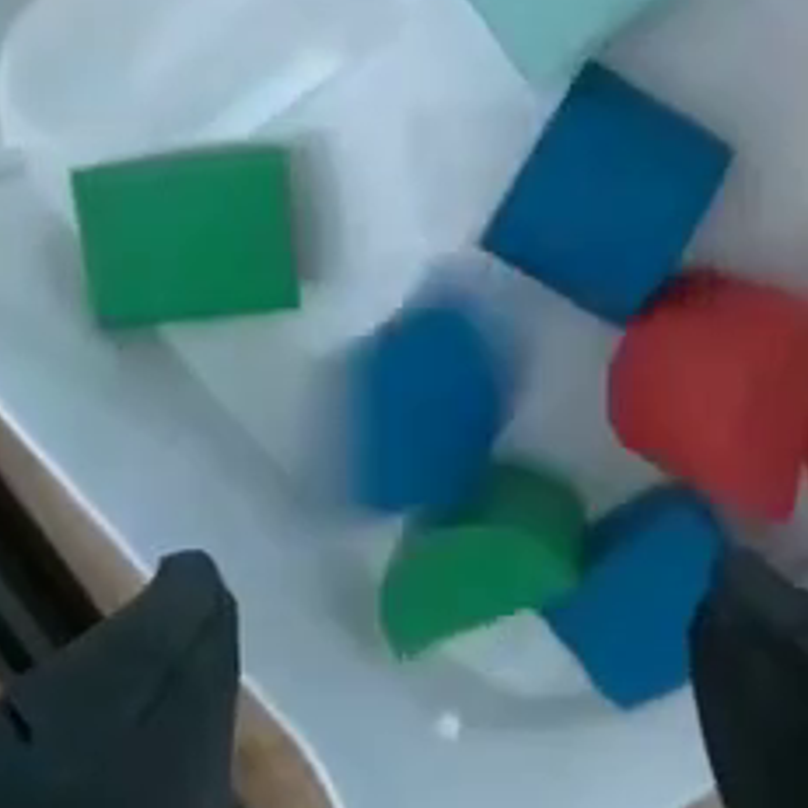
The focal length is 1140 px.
Would a ruler show the dark blue block at (x=428, y=369) as wider than 0.77 in? Write 1 for yes and 0 for no.
1
Looking at the picture, what's the actual width of the green block at (x=187, y=211)? (Unit: inches)
1.6
